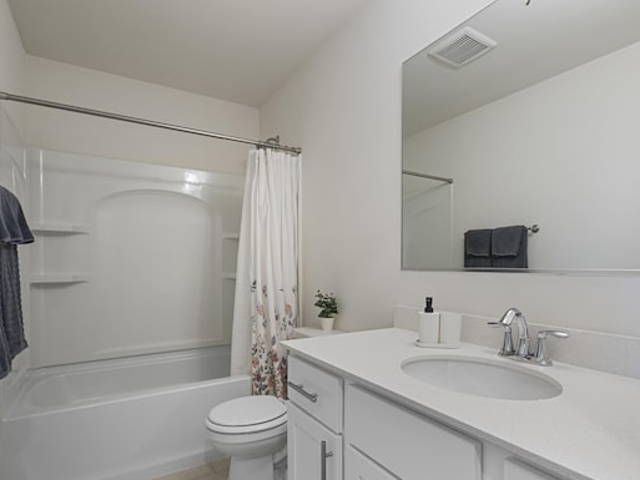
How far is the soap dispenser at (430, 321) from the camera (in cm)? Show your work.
Opposite edges: (431, 296), (427, 346)
Actual span ≈ 16.7 cm
Apparent span = √((431 - 427)² + (346 - 296)²) = 50 px
Focal length ≈ 370 px
Depth = focal length × actual span / apparent span = 370 × 16.7 / 50 = 123.6 cm
